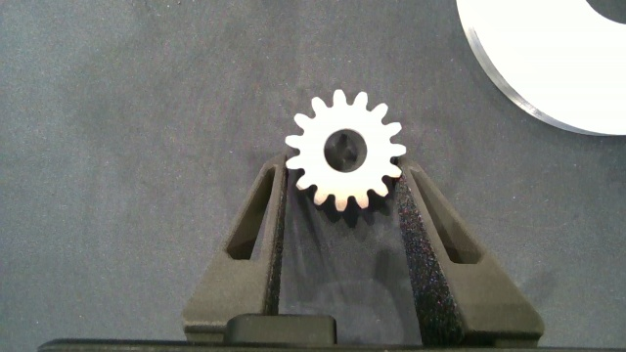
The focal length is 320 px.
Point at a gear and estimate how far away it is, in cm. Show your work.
Pixel: (350, 117)
Edges: (301, 152), (405, 147)
Span in pixels = √((405 - 301)² + (152 - 147)²) = 104 px
Physical span ≈ 3.7 cm
Distance = focal length × physical span / span in pixels = 320 × 3.7 / 104 = 11.4 cm
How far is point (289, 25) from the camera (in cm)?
13.3
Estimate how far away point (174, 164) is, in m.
0.135
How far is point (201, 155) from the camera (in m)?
0.135
